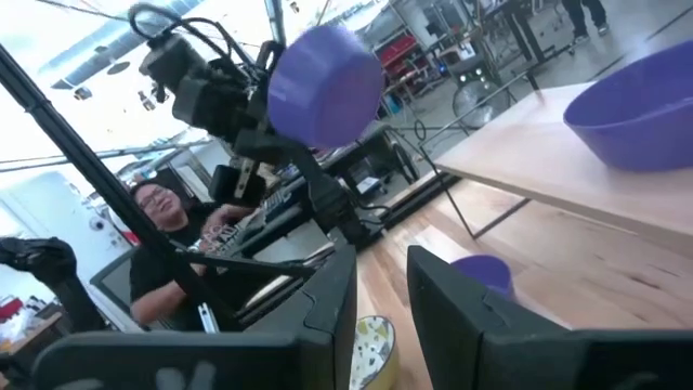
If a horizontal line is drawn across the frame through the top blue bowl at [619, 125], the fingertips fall below it.
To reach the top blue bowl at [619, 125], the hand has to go right.
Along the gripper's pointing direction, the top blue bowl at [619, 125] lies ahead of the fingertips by 12 cm.
